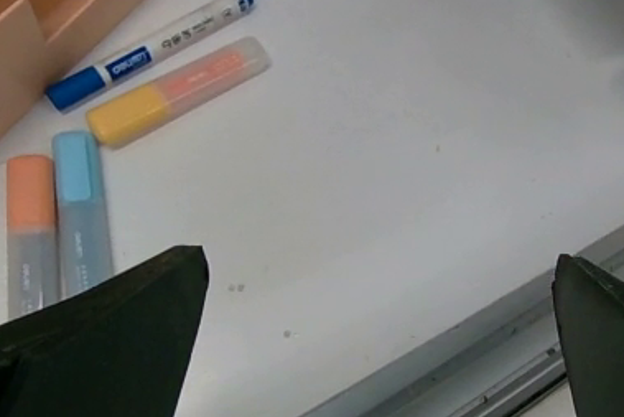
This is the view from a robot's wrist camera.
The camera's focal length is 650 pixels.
Taking leftward in the camera view as positive, is the sideways position of the yellow-orange highlighter at [180, 93] minus that of the gripper negative or positive?
Positive.
Would a hand coming straight in from the left edge of the frame pass the yellow-orange highlighter at [180, 93]'s horizontal position before reaching the blue highlighter at [81, 216]'s?
No.
Scanning this photo from top to bottom, which of the blue highlighter at [81, 216] or the yellow-orange highlighter at [180, 93] do you reach last?
The blue highlighter.
